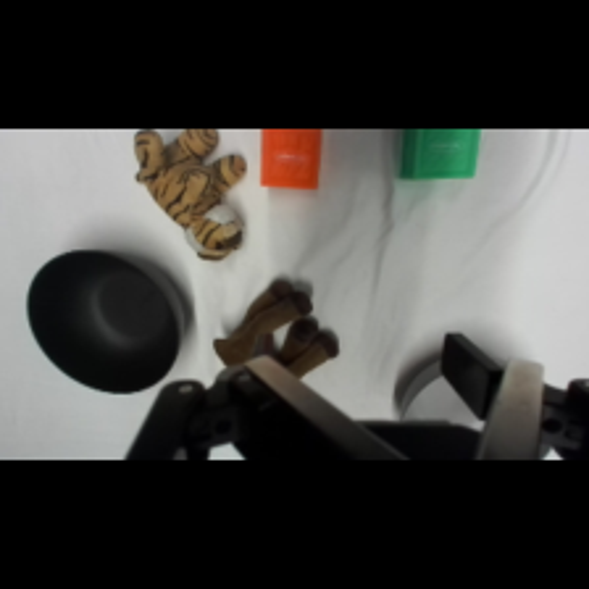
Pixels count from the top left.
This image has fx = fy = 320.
For reaching the black bowl @ [106, 319], does the red block @ [290, 159] go up or down in the picture?

Down.

Is the width of the black bowl @ [106, 319] under 40 cm? Reply YES or NO.

YES.

In the wrist camera's frame, what's the left/right, up/down and forward/back translation from the red block @ [290, 159] to the brown plush animal @ [261, 329]?

Left 4 cm; down 17 cm; forward 8 cm.

To bring the red block @ [290, 159] to the black bowl @ [106, 319], is the motion to the right or to the left in the image?

Left.

